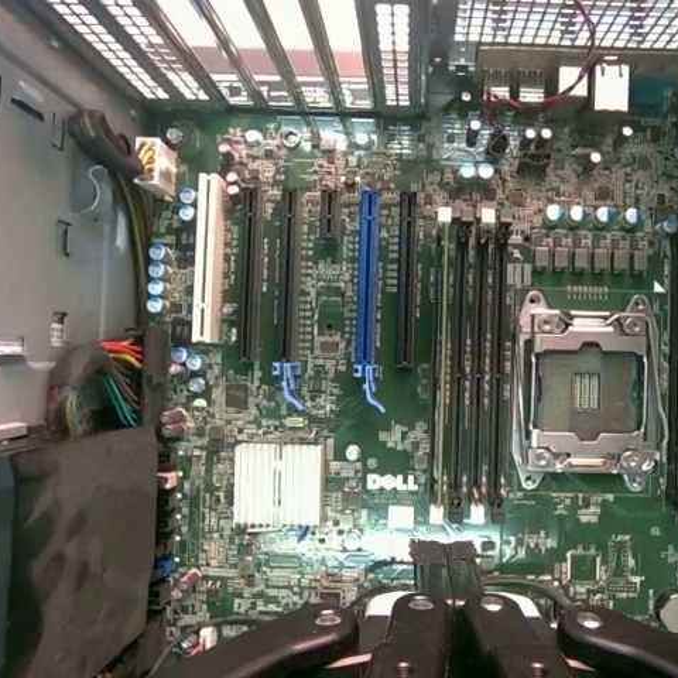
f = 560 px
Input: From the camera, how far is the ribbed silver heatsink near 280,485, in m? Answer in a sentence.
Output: The distance between the lens and the ribbed silver heatsink near 280,485 is 0.283 m.
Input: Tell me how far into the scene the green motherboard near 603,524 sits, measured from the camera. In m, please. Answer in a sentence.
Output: The green motherboard near 603,524 is at a depth of 0.292 m.
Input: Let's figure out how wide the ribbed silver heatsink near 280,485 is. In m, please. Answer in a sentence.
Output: In reality, the ribbed silver heatsink near 280,485 is 0.044 m wide.
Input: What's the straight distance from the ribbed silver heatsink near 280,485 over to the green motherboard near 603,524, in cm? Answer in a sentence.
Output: Between the ribbed silver heatsink near 280,485 and the green motherboard near 603,524, the distance is 17.0 cm.
